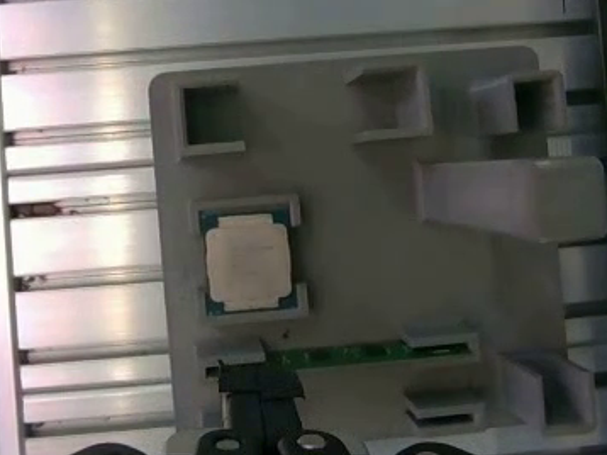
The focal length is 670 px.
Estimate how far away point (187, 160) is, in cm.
36.2
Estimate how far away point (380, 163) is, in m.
0.365
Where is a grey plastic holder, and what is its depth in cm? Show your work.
Location: (536, 201)
Endpoints: (511, 159), (513, 236)
Size in pixels = √((513 - 511)² + (236 - 159)²) = 77 px
Actual size ≈ 2.8 cm
Distance from the camera = focal length · actual size / size in pixels = 670 · 2.8 / 77 = 24.4 cm
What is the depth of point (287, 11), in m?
0.374
